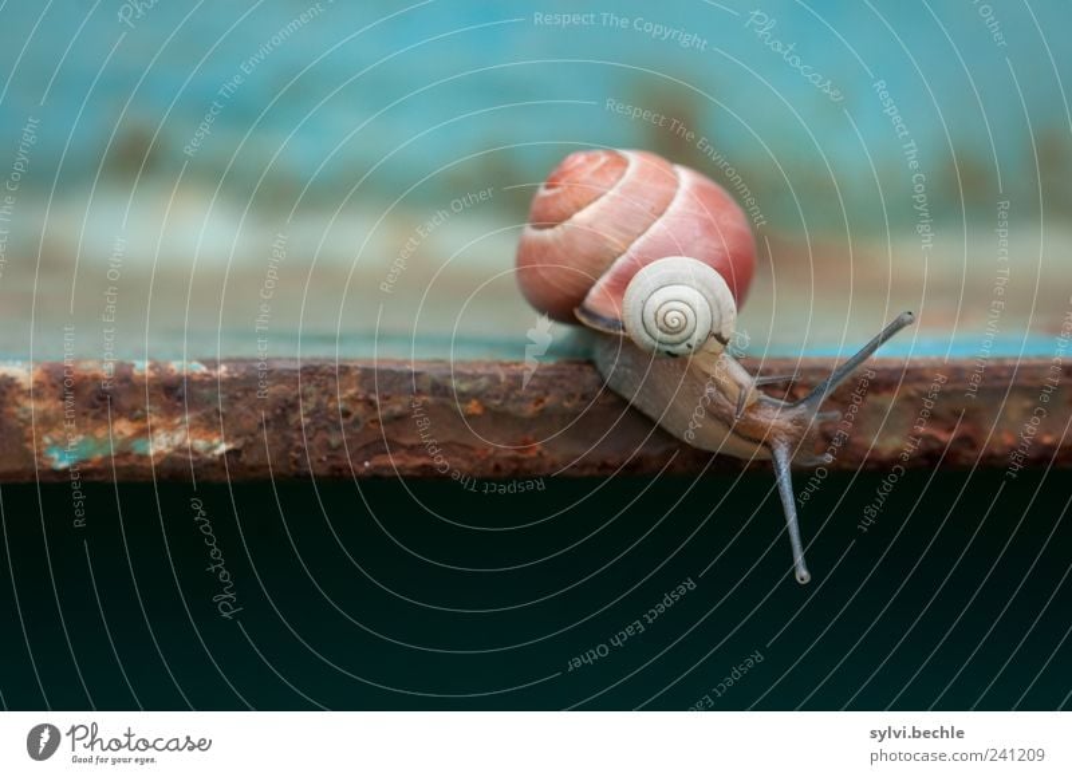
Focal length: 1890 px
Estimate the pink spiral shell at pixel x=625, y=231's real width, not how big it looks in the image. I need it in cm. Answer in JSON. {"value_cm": 2.0}
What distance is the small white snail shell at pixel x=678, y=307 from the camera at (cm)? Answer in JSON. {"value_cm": 15.4}
